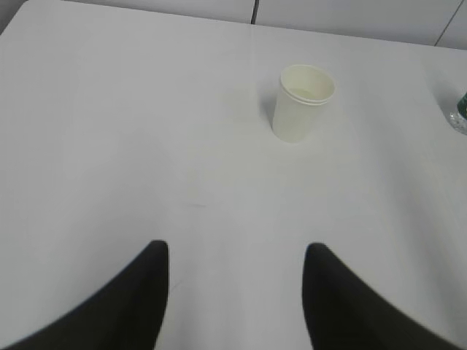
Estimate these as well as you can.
### Is the cup less than 30 mm in width?
No

### in this photo, which way does the bottle have to slide to end up at the cup: right or left?
left

